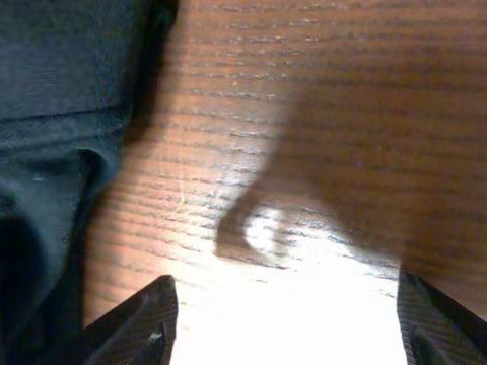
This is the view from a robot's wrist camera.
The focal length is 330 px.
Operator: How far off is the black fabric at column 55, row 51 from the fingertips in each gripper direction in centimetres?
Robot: Estimate: 5.5 centimetres to the left, 6.7 centimetres up and 1.2 centimetres forward.
